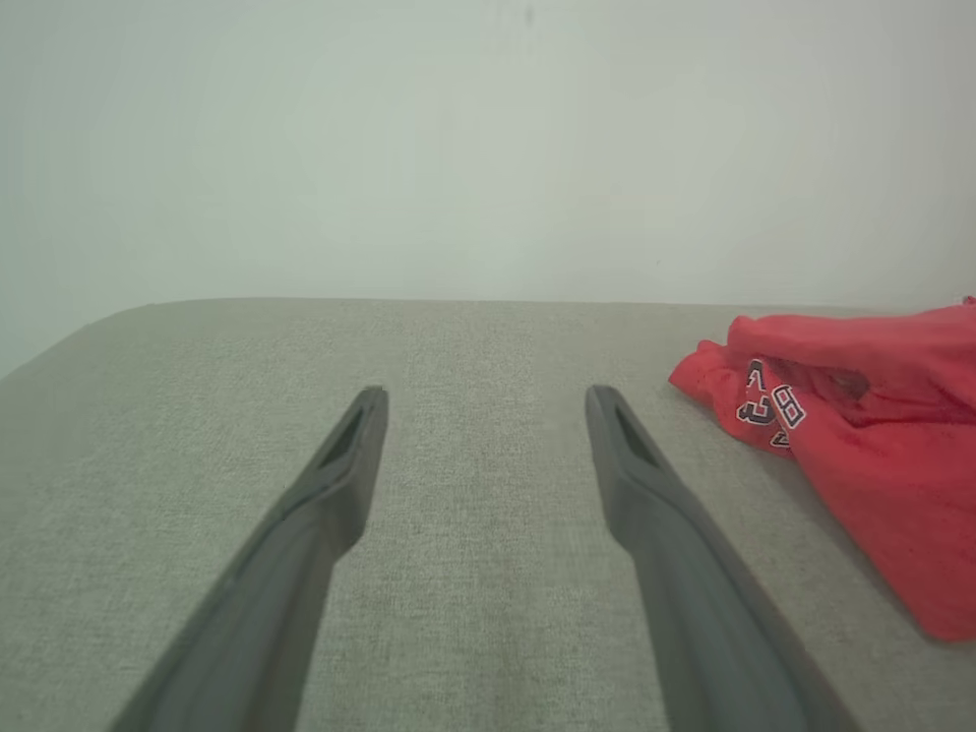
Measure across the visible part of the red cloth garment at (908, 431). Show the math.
Actual span ~ 13.8 cm
Edge pixels: (897, 317), (930, 635)
Span in pixels = sqrt((930 - 897)**2 + (635 - 317)**2) = 320 px
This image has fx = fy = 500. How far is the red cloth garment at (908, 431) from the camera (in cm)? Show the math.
Distance from the camera = focal length * actual span / span in pixels = 500 * 13.8 / 320 = 21.6 cm
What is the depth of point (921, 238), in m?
0.615
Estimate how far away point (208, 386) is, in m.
0.323
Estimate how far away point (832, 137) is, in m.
0.557
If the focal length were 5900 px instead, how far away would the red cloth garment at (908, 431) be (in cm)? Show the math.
Distance from the camera = focal length * actual span / span in pixels = 5900 * 13.8 / 320 = 254.4 cm
